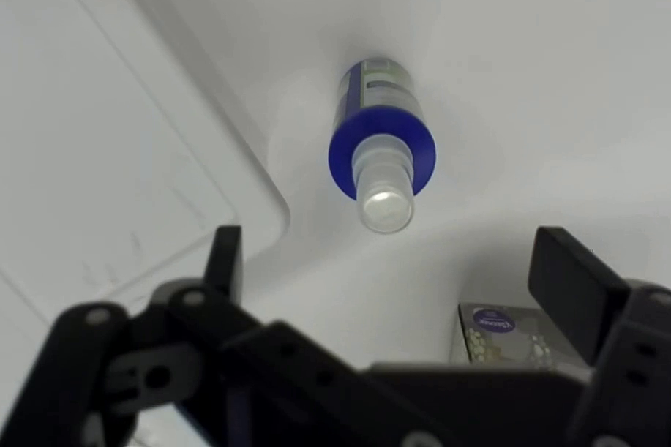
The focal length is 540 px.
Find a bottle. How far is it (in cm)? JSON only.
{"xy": [383, 149], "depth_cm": 23.6}
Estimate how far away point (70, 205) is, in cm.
31.5
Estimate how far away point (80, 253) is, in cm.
32.7
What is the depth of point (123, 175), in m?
0.30
